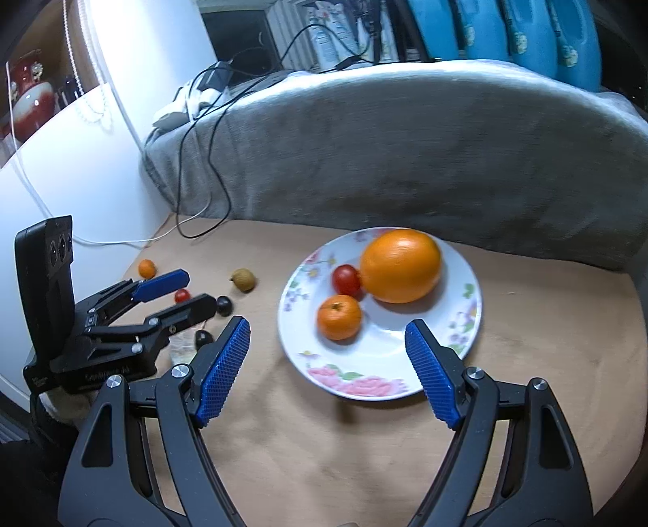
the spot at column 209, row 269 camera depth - 34 cm
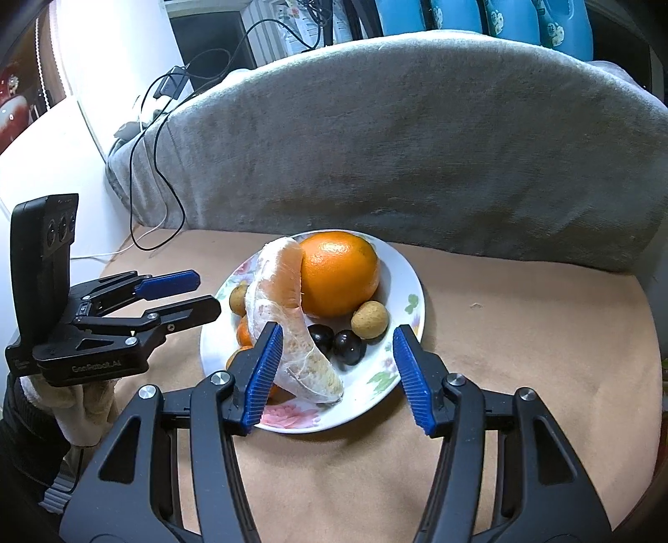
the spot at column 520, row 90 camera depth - 10 cm
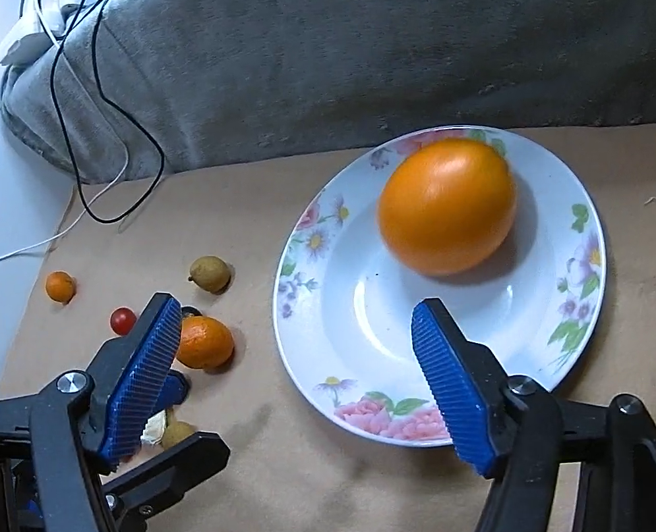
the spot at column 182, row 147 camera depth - 37 cm
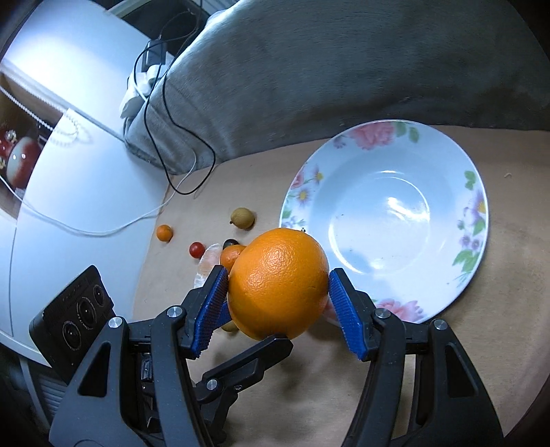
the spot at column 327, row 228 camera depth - 19 cm
